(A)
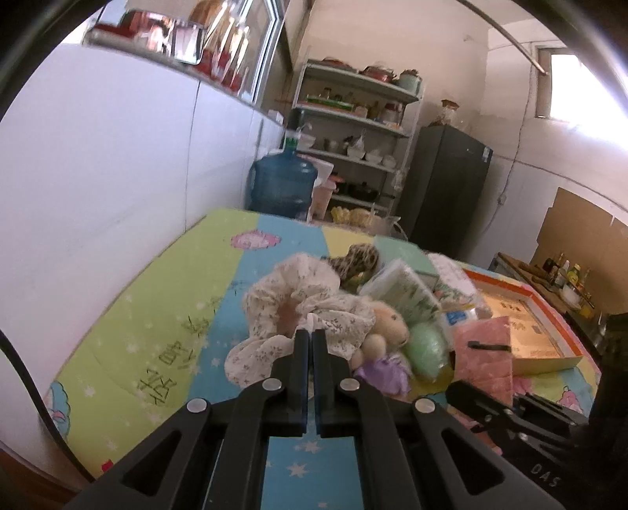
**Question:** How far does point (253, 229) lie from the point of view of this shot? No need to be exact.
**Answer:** 41 centimetres

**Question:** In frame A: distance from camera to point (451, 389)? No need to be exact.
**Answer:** 13 centimetres

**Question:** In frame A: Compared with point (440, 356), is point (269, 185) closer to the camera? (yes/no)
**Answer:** no

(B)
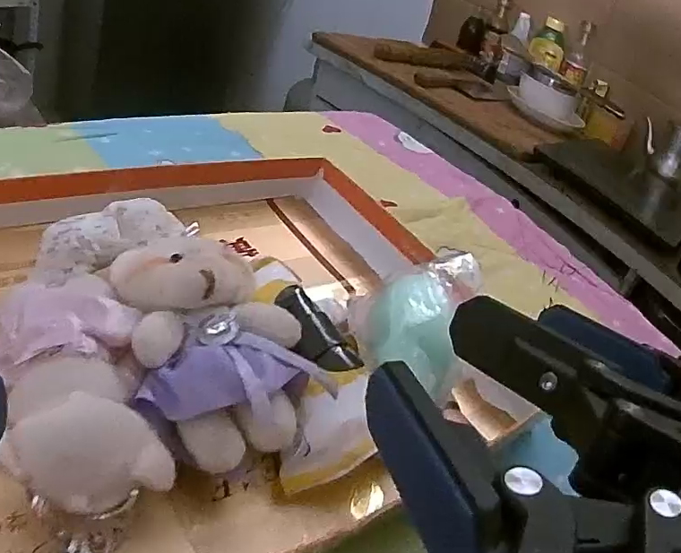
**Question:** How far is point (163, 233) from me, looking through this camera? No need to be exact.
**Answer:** 25 centimetres

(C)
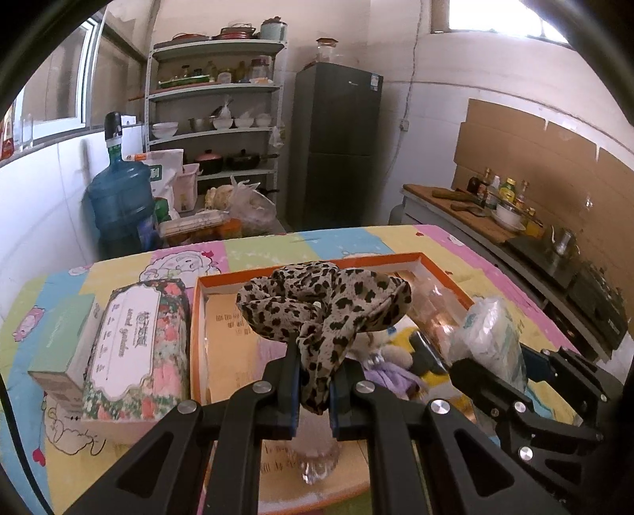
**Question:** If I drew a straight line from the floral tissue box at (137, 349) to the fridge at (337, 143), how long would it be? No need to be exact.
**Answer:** 183 centimetres

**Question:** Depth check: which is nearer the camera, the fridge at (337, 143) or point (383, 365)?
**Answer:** point (383, 365)

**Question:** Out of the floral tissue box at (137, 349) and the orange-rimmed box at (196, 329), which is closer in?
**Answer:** the floral tissue box

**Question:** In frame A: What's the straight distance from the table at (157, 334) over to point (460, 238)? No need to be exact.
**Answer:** 231 centimetres

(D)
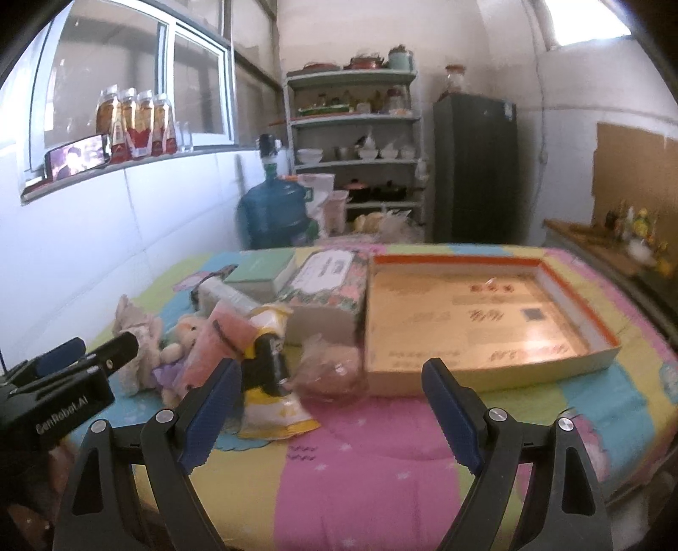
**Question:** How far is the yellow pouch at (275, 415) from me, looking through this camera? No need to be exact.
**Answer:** 18 centimetres

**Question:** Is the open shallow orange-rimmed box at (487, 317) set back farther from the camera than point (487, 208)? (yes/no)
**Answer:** no

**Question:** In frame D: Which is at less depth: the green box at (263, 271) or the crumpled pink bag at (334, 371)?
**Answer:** the crumpled pink bag

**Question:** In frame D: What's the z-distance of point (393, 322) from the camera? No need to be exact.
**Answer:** 29 centimetres

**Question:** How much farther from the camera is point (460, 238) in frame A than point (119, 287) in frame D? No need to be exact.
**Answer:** 151 centimetres

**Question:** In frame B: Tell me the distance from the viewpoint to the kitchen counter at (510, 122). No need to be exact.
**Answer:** 102 centimetres

